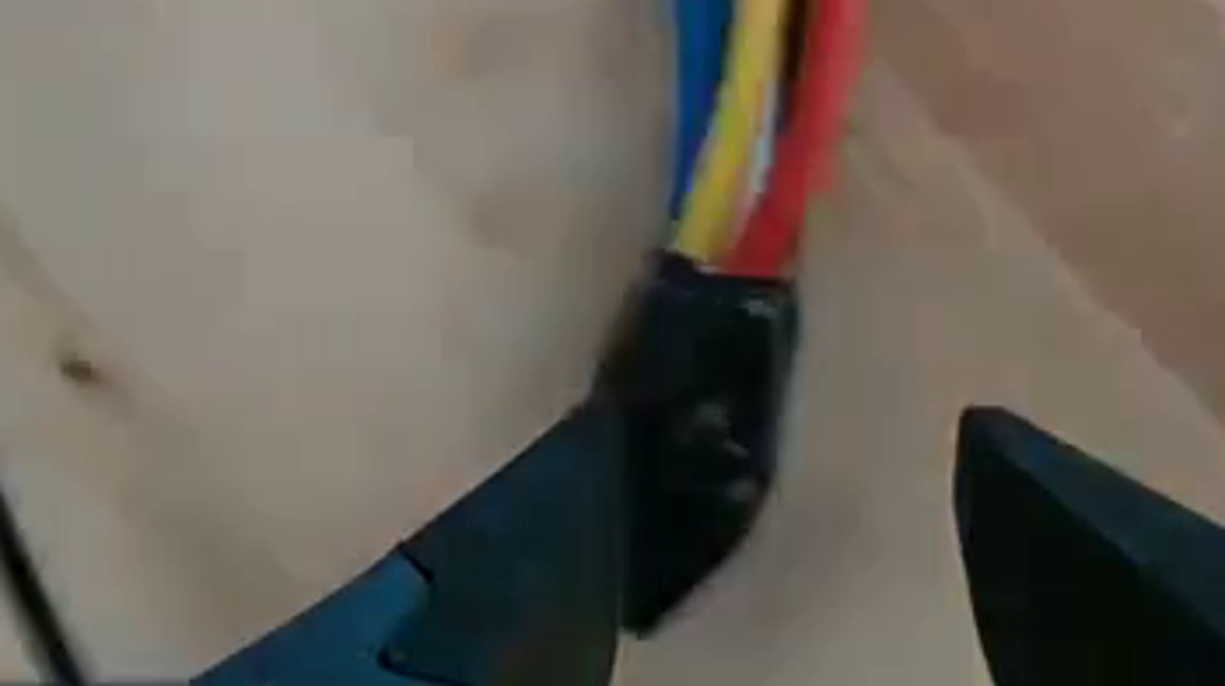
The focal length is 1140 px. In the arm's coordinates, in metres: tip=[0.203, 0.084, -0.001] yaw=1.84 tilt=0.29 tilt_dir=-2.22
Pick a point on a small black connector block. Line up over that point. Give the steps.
Small black connector block: at (701, 421)
Where the gripper would land: (818, 418)
Error right in the picture ≈ -0.011 m
Error up in the picture ≈ 0.003 m
Picture right, in the arm's axes = (cos(yaw), sin(yaw)) = (cos(1.84), sin(1.84)) = (-0.266, 0.964)
Picture up, in the arm's axes = (-sin(yaw), cos(yaw)) = (-0.964, -0.266)
Move = error right × picture right + error up × picture up = -0.011 × (-0.266, 0.964) + 0.003 × (-0.964, -0.266) = (0.000, -0.011) m
Target = tip + move = (0.203, 0.084) + (0.000, -0.011) = (0.203, 0.073) m
Length of the move = √(0.000² + (-0.011)²) = 0.011 m
Lined up already (within 0.02 m)? 0.011 < 0.02, so yes
